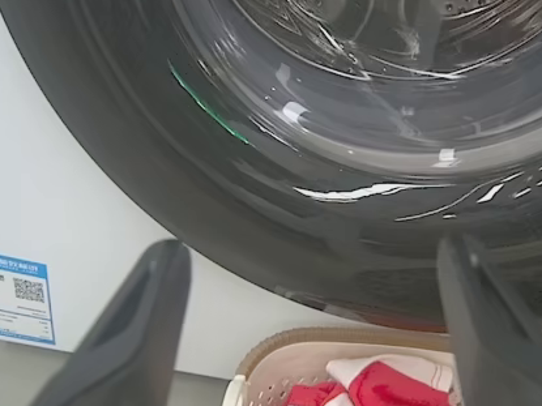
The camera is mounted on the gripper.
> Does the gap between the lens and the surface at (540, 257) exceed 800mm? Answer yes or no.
no
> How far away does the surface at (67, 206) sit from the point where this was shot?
~516mm
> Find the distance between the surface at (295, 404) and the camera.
~486mm
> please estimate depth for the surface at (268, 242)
~451mm
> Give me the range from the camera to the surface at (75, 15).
~371mm
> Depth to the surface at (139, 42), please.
~387mm
